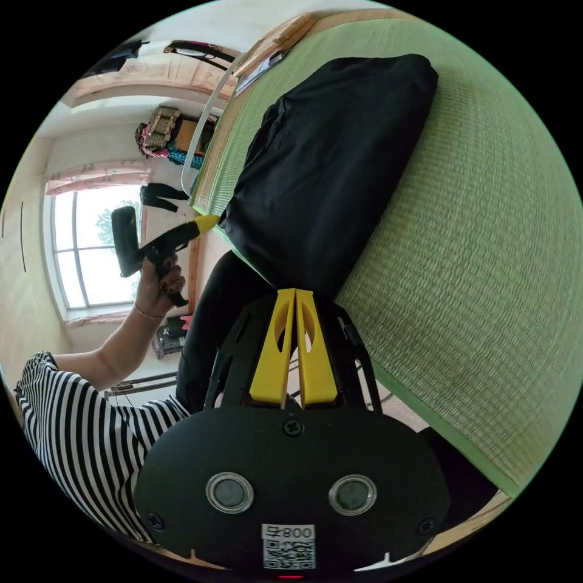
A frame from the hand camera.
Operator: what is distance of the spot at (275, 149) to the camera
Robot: 0.270 m
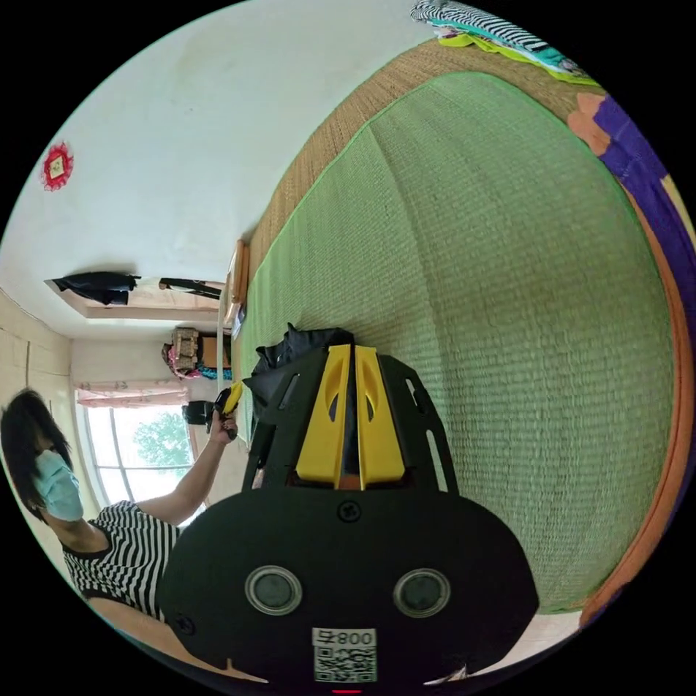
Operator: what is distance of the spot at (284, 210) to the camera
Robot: 0.639 m
